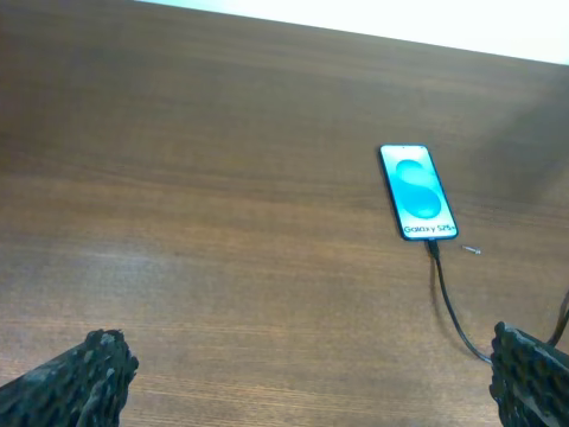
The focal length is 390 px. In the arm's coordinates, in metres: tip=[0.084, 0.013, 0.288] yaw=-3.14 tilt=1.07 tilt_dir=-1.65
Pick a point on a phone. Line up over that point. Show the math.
Phone: pixel (421, 202)
Going straight down, the gripper lands: below the picture
Gap right in the picture ≈ 0.184 m
Gap up in the picture ≈ 0.279 m
Picture right, in the arm's axes = (cos(yaw), sin(yaw)) = (cos(-3.14), sin(-3.14)) = (-1.000, -0.002)
Picture up, in the arm's axes = (-sin(yaw), cos(yaw)) = (0.002, -1.000)
Move = gap right × picture right + gap up × picture up = 0.184 × (-1.000, -0.002) + 0.279 × (0.002, -1.000) = (-0.183, -0.279) m
New position = tip + move = (0.084, 0.013) + (-0.183, -0.279) = (-0.099, -0.266) m
Length of the move = √((-0.183)² + (-0.279)²) = 0.334 m
Lined up before moving (within 0.02 m)? 0.334 ≥ 0.02, so no
